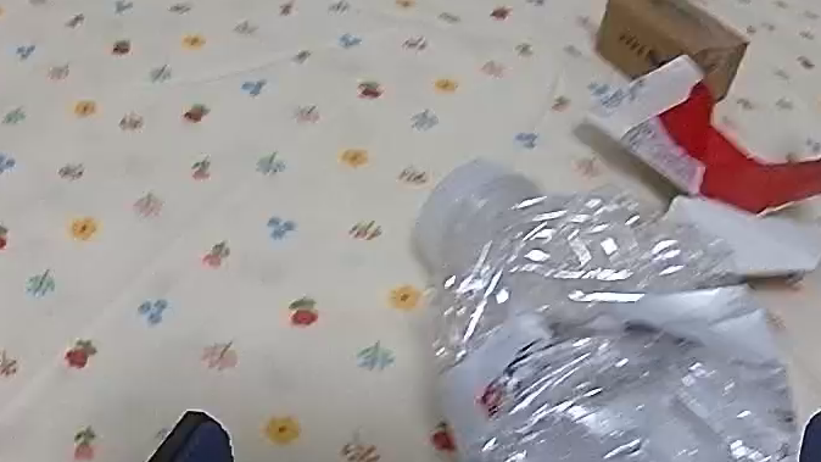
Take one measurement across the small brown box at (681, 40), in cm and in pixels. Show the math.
True size ≈ 5.4 cm
Endpoints: (600, 17), (743, 58)
Size in pixels = √((743 - 600)² + (58 - 17)²) = 149 px
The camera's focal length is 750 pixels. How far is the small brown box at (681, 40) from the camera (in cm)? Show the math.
Distance = focal length × true size / size in pixels = 750 × 5.4 / 149 = 27.2 cm
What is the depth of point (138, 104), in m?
0.212
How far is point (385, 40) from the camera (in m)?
0.257
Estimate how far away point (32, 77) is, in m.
0.209
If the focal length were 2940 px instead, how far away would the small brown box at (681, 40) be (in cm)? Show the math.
Distance = focal length × true size / size in pixels = 2940 × 5.4 / 149 = 106.6 cm
